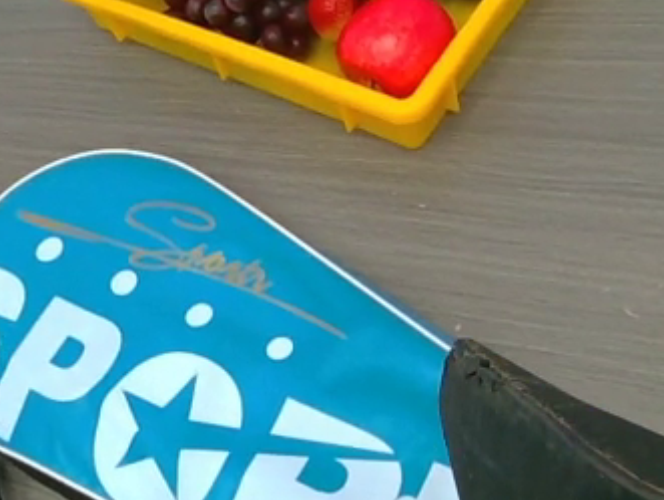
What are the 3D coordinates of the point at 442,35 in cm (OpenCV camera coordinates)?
(7.0, -13.9, 52.3)

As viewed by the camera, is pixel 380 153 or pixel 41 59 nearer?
pixel 380 153

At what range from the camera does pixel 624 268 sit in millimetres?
487

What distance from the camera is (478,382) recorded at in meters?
0.131

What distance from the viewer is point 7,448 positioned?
482mm

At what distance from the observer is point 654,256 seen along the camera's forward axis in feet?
1.597

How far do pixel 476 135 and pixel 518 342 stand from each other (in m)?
0.153

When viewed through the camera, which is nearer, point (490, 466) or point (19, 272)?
point (490, 466)

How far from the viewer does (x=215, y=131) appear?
610 mm

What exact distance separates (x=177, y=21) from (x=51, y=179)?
6.13 inches

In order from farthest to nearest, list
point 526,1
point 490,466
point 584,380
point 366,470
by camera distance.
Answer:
point 526,1 > point 584,380 > point 366,470 > point 490,466

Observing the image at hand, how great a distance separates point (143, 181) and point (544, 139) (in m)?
0.279

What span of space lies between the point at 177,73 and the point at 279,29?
11.1 centimetres

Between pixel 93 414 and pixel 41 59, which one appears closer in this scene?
pixel 93 414

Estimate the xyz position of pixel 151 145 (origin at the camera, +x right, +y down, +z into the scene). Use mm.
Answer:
(-145, -84, 619)

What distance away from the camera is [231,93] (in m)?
0.626

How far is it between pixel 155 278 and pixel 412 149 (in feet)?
0.653

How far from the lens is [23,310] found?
52.4cm

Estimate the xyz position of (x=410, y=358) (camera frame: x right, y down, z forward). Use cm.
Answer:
(4.3, 6.1, 45.2)

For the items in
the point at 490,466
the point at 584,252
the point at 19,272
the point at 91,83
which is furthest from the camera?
the point at 91,83

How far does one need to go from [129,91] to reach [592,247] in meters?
0.388

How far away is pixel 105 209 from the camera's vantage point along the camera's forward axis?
0.558 meters

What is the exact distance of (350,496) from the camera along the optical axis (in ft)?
1.349
